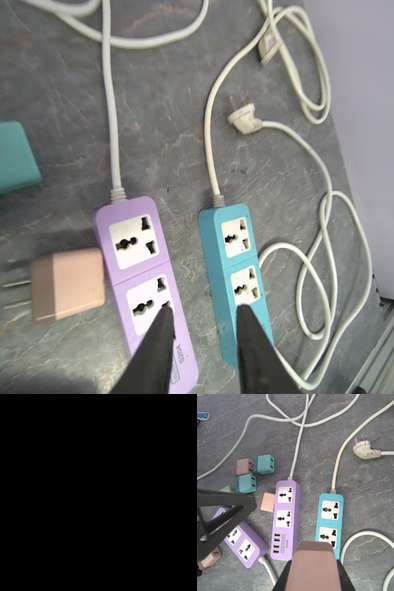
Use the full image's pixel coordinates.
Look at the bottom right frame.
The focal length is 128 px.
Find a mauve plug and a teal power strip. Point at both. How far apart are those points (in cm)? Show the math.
Mauve plug: pixel (313, 582), depth ≈ 6.2 cm
Teal power strip: pixel (330, 523), depth ≈ 24.8 cm
Gap in the image plane ≈ 3.7 cm
Depth gap = 24.8 − 6.2 = 18.6 cm
Total distance = √(gap in the image plane² + depth gap²) = √(3.7² + 18.6²) = 19.0 cm
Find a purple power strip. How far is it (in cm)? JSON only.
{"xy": [286, 521], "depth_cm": 27.1}
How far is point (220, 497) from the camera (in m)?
0.14
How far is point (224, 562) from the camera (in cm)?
32.7
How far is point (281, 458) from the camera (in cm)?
34.2
